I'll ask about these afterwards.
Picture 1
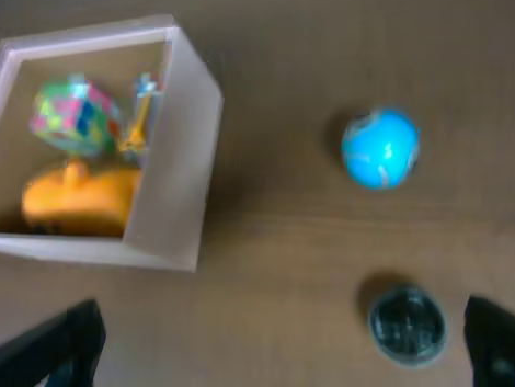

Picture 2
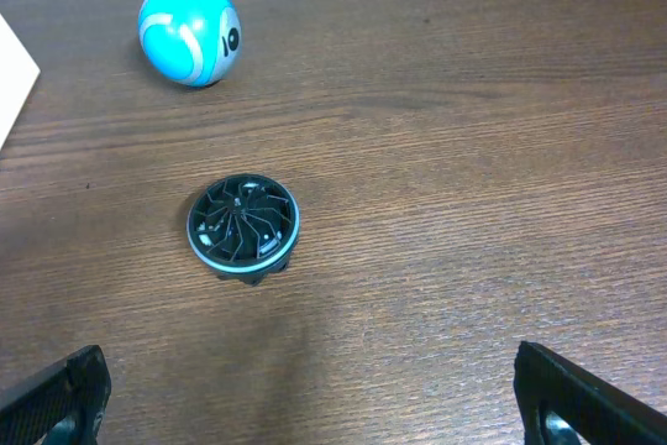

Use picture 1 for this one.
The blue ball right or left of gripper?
right

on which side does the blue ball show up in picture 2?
left

